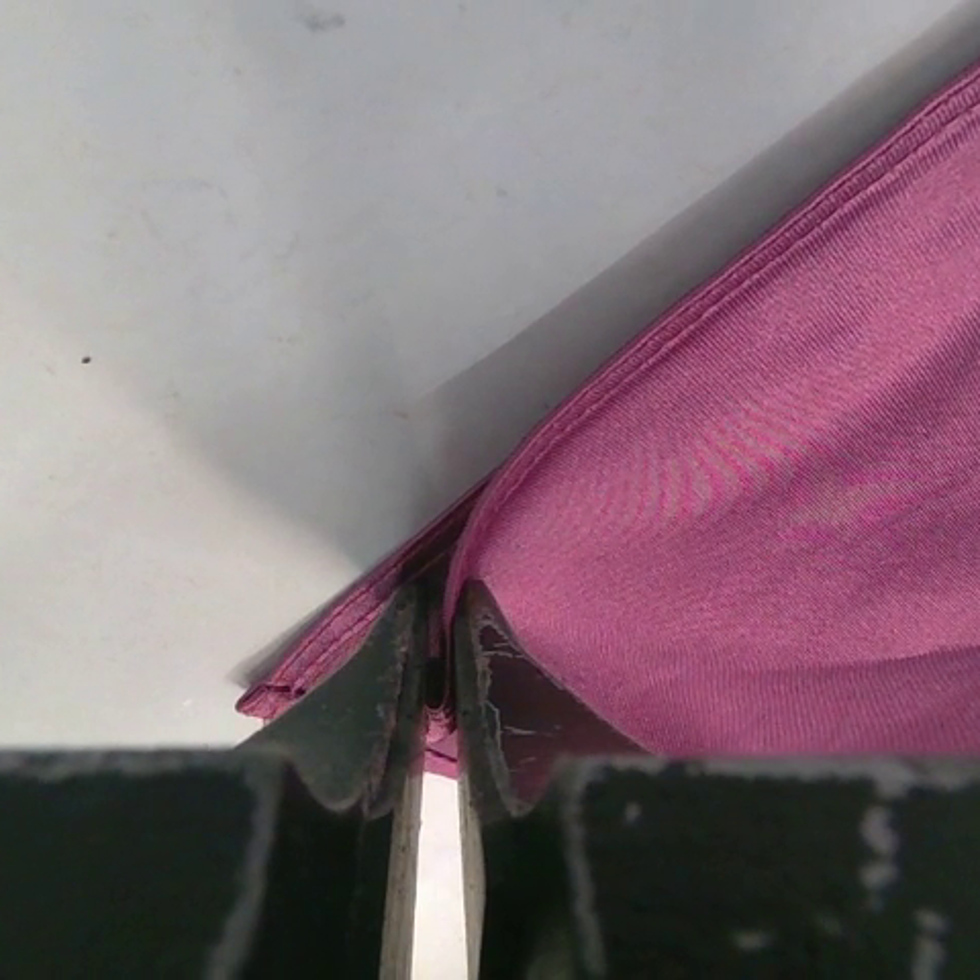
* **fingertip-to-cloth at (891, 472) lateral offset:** right: 7.6 centimeters
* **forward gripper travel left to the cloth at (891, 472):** 1.6 centimeters
